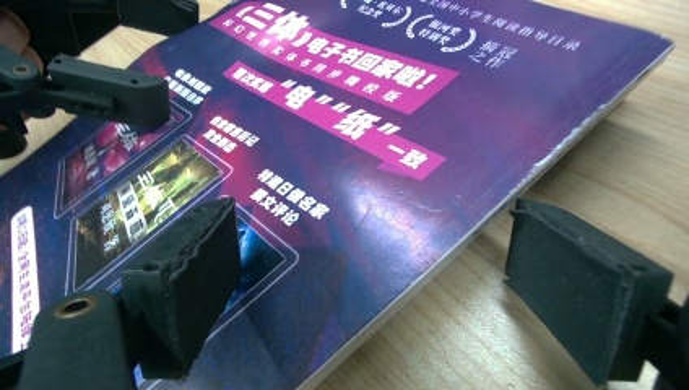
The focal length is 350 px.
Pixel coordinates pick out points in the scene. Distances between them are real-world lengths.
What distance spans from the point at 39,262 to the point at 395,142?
5.50 inches

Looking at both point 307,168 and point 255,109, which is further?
point 255,109

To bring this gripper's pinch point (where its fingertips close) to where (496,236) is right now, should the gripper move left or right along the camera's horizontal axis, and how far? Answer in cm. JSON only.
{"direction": "right", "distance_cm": 4.1}

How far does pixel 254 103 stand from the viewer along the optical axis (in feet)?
0.462

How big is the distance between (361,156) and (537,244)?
0.152 ft

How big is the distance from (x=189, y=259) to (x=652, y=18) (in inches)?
7.53

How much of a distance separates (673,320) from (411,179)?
0.053 meters

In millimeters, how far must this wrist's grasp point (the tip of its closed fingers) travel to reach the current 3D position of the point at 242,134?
59

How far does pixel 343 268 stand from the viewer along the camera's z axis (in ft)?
0.260

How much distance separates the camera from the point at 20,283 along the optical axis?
12.2cm

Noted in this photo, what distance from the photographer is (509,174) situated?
0.080 m

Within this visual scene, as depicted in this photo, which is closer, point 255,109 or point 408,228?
point 408,228

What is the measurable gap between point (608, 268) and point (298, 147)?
0.078 m

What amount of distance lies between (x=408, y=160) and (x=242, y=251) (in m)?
0.048

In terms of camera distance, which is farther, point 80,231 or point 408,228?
point 80,231

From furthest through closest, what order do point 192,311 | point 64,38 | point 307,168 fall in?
1. point 64,38
2. point 307,168
3. point 192,311

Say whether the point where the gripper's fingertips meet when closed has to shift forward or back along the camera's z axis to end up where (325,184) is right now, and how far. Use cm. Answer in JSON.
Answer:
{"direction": "back", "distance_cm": 1.9}

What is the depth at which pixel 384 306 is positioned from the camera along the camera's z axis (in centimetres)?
7.3

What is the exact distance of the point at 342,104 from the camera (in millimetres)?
108

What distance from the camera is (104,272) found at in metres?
0.104

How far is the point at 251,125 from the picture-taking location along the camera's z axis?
0.133m

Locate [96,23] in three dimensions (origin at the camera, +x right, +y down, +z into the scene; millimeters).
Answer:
(-130, -90, 185)

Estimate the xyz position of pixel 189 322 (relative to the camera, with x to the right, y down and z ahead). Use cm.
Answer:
(-2.8, 2.3, 6.4)

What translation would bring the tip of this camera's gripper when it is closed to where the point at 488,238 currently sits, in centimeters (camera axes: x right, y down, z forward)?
(3.9, 0.8, 0.3)

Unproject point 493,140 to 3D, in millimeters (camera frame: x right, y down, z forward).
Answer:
(36, -13, 85)

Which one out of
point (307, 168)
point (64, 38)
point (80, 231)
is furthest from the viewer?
point (64, 38)

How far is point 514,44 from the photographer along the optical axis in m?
0.100
